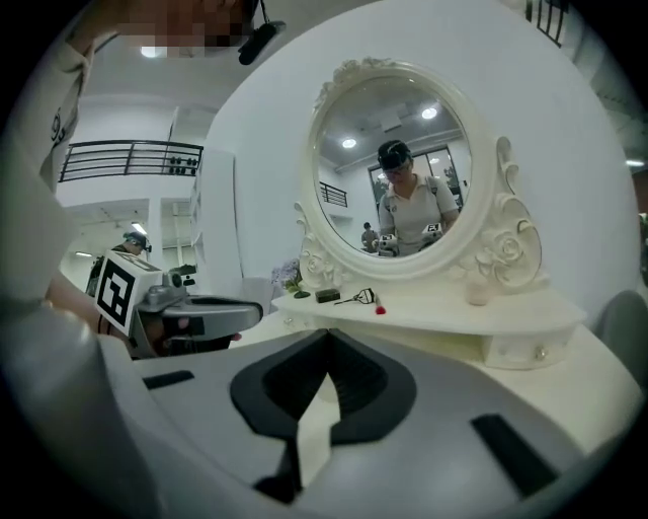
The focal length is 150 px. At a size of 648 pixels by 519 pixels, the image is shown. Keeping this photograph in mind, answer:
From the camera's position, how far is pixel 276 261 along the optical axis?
24.70 inches

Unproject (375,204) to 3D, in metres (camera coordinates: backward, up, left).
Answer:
(-0.363, 0.132, -0.121)

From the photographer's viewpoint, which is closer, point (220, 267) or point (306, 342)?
point (306, 342)

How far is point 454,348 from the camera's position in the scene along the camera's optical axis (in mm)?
220

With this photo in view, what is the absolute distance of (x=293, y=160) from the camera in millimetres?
497

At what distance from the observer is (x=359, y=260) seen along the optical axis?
38.0cm

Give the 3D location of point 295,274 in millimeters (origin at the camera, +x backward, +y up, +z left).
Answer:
(-501, -57, 106)

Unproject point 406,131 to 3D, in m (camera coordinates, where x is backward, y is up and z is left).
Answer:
(-0.282, 0.302, -0.192)

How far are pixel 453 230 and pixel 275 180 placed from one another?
62.2cm

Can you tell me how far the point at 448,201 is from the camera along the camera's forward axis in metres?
0.259

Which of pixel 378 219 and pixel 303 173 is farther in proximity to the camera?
pixel 303 173

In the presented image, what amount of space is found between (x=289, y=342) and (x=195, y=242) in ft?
4.758

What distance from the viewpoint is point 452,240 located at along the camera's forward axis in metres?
0.248

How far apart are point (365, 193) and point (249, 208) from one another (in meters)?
0.650

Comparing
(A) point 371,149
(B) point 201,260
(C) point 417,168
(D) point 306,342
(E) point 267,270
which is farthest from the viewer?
(B) point 201,260

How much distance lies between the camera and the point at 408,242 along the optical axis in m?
0.323

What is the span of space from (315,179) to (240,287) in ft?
2.652

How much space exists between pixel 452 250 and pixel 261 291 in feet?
2.524

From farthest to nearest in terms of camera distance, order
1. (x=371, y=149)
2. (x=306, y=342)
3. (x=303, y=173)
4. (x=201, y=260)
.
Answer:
(x=201, y=260), (x=303, y=173), (x=371, y=149), (x=306, y=342)

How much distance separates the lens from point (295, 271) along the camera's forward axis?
1.647ft

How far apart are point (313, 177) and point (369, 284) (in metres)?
0.355

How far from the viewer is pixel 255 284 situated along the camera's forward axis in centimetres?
77.9

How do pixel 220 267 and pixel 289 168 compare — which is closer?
pixel 289 168
